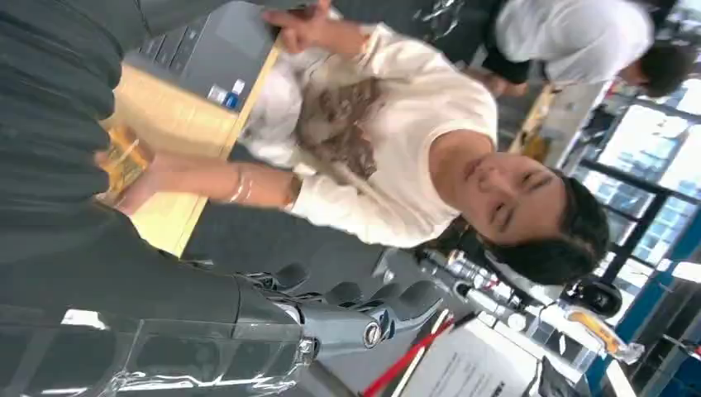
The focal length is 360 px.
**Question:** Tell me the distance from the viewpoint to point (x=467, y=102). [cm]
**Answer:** I'd estimate 72.3 centimetres.

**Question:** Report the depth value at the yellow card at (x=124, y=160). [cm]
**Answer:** Approximately 41.7 centimetres.

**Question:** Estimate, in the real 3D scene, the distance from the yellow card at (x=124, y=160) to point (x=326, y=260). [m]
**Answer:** Best guess: 2.377 metres.

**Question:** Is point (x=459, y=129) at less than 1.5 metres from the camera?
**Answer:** yes

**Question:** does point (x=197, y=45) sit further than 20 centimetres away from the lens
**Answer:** yes

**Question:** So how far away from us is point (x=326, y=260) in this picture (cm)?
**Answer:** 273.9 centimetres, roughly.

